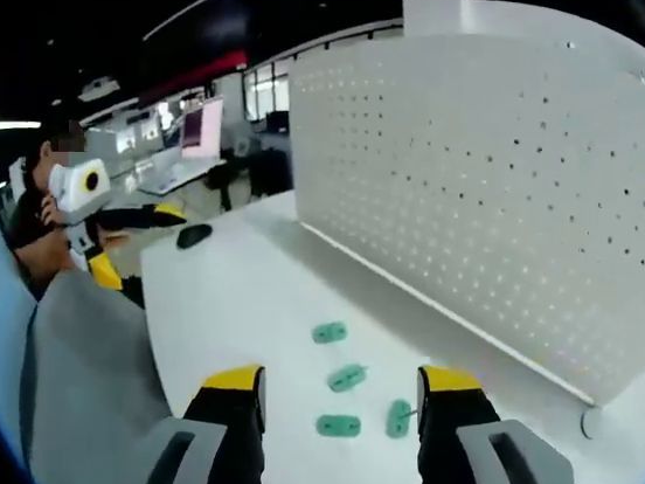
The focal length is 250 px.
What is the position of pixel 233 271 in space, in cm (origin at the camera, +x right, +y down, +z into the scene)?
(-16.9, 5.5, 44.3)

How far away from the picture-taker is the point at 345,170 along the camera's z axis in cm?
39.4

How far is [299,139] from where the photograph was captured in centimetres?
46.6

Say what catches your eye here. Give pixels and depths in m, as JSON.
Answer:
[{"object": "plate", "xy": [500, 198], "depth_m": 0.207}, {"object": "black mouse", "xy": [193, 235], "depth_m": 0.538}, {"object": "hooks", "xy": [338, 426], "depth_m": 0.202}]

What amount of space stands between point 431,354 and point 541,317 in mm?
151

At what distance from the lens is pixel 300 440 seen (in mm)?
193

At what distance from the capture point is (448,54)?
0.183m

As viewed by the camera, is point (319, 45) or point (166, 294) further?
point (319, 45)

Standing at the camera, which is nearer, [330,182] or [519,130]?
[519,130]

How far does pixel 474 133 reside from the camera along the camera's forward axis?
20.5 cm

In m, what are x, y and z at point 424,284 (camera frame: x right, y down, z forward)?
(0.151, 0.063, 0.341)

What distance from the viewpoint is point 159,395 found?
23.2 centimetres

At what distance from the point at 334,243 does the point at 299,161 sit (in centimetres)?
18.6

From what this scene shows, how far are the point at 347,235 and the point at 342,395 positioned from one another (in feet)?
0.936

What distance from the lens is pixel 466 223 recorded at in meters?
0.253

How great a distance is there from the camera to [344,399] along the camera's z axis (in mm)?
232

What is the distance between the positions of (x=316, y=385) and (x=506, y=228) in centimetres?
27.7
